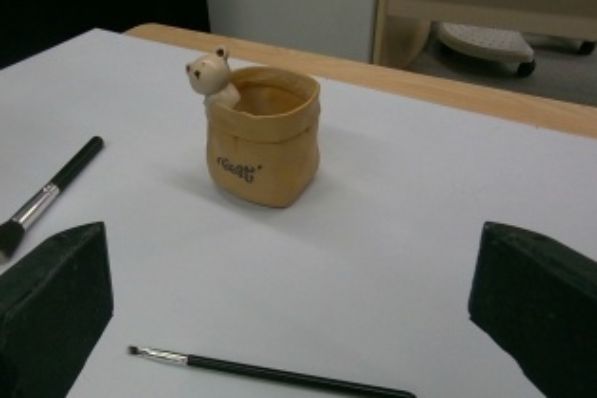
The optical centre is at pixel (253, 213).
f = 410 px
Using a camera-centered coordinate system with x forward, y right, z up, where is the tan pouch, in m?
(0.269, 0.007, 0.036)
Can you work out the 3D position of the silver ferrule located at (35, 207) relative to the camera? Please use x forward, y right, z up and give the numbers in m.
(0.316, -0.168, 0.005)
